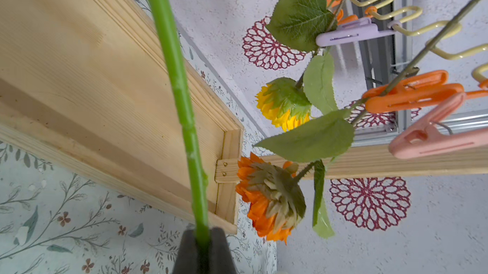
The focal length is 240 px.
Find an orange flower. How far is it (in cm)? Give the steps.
Position in the image: (266, 187)
Edge pixels: (237, 192), (305, 205)
Span in the image = √((305 − 237)² + (205 − 192)²) = 69 px
True span ≈ 7.1 cm
Distance = focal length × true span ÷ span in the image = 240 × 7.1 ÷ 69 = 24.7 cm
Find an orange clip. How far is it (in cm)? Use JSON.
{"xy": [422, 90], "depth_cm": 17.3}
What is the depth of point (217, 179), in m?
0.533
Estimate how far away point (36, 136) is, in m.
0.219
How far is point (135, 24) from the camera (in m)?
0.375
